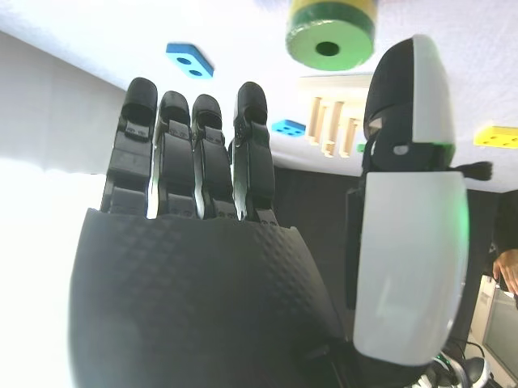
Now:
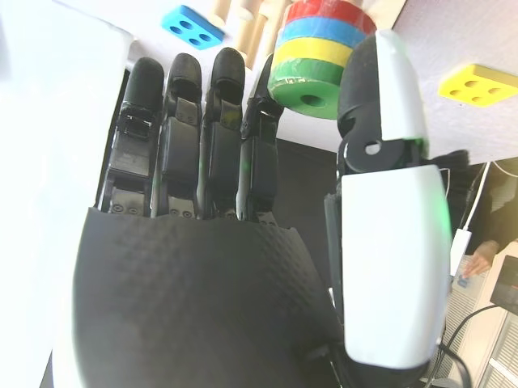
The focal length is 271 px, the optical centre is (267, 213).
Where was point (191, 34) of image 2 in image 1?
[290, 130]
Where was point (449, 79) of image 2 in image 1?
[478, 135]
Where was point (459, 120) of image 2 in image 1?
[507, 154]
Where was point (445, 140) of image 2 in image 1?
[506, 167]
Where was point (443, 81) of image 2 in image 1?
[475, 135]
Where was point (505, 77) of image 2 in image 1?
out of view
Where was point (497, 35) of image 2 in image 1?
[496, 114]
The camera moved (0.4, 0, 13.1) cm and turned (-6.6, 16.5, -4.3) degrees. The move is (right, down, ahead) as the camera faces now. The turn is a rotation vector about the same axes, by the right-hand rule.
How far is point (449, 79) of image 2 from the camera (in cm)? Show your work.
In image 1: (478, 135)
Lens distortion: too large to triangulate
Estimated depth ≈ 22.6 cm
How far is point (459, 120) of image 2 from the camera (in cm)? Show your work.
In image 1: (507, 154)
Lens distortion: too large to triangulate
Estimated depth ≈ 31.1 cm
